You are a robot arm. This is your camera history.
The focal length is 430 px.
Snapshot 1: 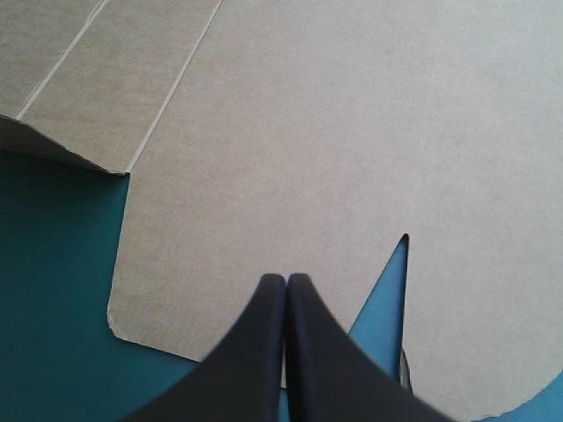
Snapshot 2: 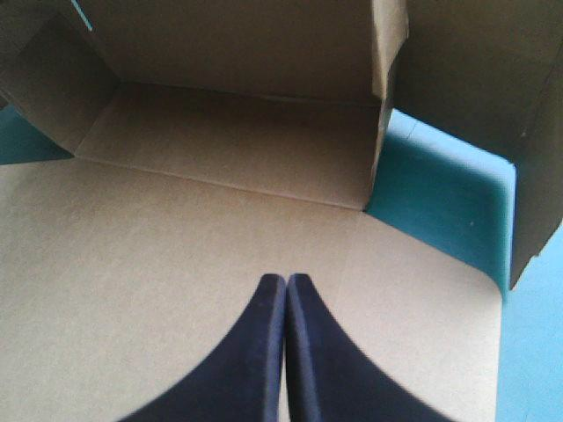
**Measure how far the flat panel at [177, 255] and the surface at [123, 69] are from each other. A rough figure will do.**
Straight line: 20 centimeters.

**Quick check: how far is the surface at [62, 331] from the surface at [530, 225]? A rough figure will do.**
30 centimeters or so.

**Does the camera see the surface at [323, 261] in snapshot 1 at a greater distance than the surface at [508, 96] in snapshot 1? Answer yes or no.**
No

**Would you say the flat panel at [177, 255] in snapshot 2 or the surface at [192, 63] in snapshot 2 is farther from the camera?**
The surface at [192, 63] in snapshot 2, it's more distant.

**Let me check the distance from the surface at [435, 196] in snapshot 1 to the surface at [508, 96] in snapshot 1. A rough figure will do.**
Around 11 centimeters.

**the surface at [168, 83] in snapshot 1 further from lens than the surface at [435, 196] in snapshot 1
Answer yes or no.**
Yes

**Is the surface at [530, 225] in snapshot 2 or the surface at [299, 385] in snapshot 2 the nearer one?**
The surface at [299, 385] in snapshot 2 is closer.

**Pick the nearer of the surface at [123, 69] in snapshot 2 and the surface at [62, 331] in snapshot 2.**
The surface at [62, 331] in snapshot 2, I think.

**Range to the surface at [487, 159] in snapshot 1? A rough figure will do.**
Looks like 28 centimeters.

